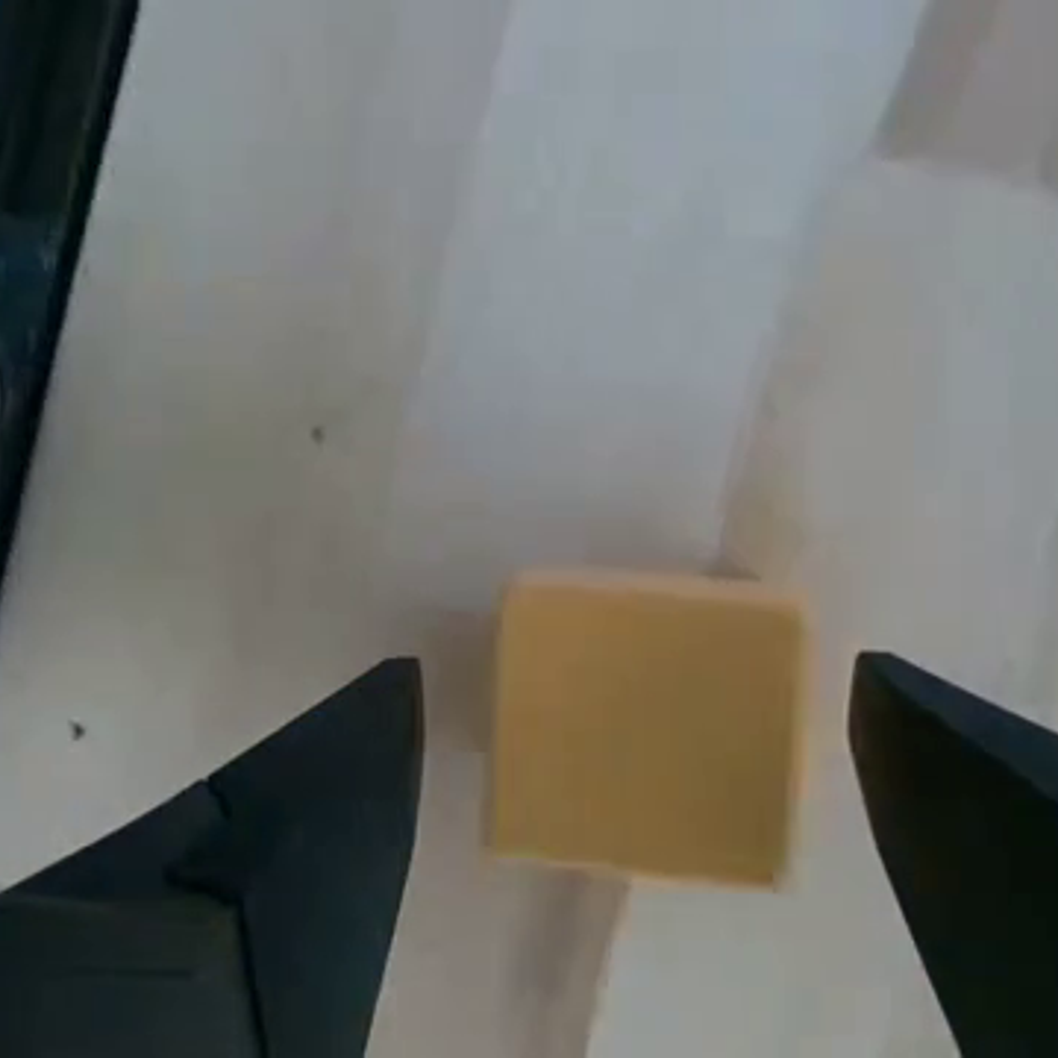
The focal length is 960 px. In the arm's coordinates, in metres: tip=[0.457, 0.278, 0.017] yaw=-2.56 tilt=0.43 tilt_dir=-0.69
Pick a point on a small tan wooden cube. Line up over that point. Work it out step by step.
Small tan wooden cube: pixel (648, 724)
Going straight down, the gripper lands at: (649, 692)
Error right in the picture ≈ 0.001 m
Error up in the picture ≈ -0.002 m
Picture right, in the arm's axes = (cos(yaw), sin(yaw)) = (cos(-2.56), sin(-2.56)) = (-0.836, -0.549)
Picture up, in the arm's axes = (-sin(yaw), cos(yaw)) = (0.549, -0.836)
Move = error right · picture right + error up · picture up = 0.001 · (-0.836, -0.549) + (-0.002) · (0.549, -0.836) = (-0.002, 0.001) m
Target = tip + move = (0.457, 0.278) + (-0.002, 0.001) = (0.455, 0.279) m
Distance to move = √((-0.002)² + 0.001²) = 0.002 m
Lined up before the move (within 0.02 m)? 0.002 < 0.02, so yes
